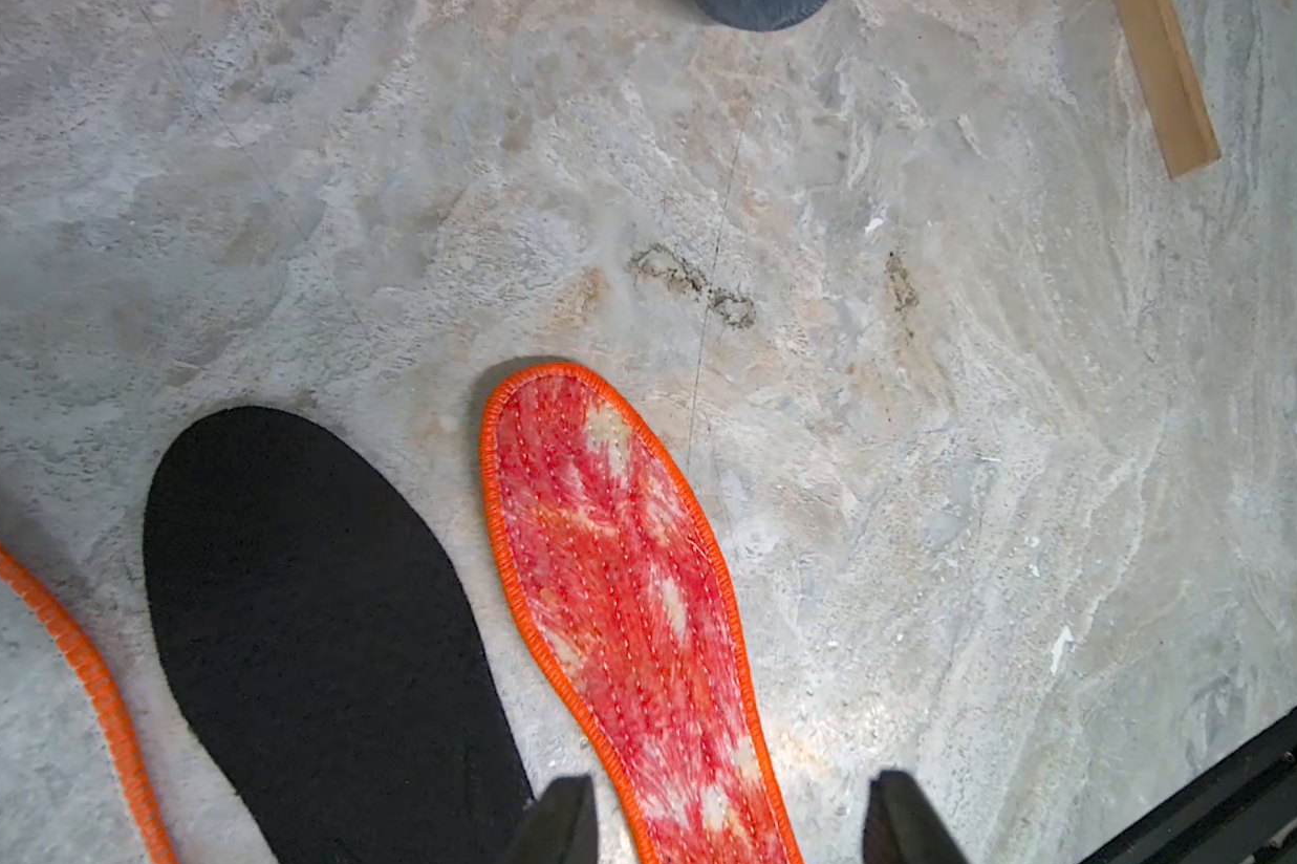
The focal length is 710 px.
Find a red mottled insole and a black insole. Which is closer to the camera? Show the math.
Red mottled insole: at (617, 582), depth ≈ 25.2 cm
Black insole: at (323, 661), depth ≈ 21.5 cm
Depths: 21.5 < 25.2
Answer: black insole
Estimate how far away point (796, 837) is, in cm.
26.9
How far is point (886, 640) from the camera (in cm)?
29.6
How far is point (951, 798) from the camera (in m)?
0.30
